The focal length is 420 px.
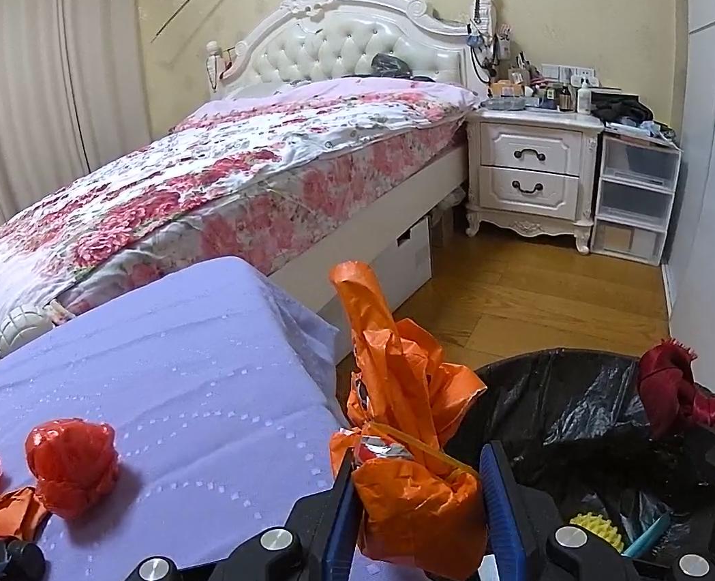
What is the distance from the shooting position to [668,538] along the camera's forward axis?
0.215 meters

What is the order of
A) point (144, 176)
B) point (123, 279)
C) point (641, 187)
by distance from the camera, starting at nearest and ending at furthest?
point (123, 279), point (144, 176), point (641, 187)

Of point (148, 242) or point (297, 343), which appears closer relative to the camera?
point (297, 343)

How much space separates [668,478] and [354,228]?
0.928 m

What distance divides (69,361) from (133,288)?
306 millimetres

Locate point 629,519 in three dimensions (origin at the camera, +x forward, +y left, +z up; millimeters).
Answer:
(251, -221, -184)

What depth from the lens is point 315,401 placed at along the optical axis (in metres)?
0.206

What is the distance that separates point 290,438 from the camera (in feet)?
0.603

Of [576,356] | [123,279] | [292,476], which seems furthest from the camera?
[123,279]

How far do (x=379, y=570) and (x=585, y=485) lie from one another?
24.8cm

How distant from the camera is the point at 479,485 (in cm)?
9.2

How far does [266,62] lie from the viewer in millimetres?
2257

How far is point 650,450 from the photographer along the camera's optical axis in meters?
0.241

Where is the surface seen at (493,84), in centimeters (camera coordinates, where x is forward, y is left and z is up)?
(168.2, -57.5, 96.5)

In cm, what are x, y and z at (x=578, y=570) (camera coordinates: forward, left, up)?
(5.3, -3.8, -4.8)

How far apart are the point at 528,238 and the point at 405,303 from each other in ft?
2.303

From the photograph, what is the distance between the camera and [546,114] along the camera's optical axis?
143.2cm

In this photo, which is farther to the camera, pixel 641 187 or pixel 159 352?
pixel 641 187

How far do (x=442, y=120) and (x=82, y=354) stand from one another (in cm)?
131.6

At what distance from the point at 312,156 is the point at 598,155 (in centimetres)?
114.2

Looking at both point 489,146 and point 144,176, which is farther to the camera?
point 489,146

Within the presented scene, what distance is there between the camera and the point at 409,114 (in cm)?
123.3

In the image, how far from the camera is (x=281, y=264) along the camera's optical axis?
2.816 feet
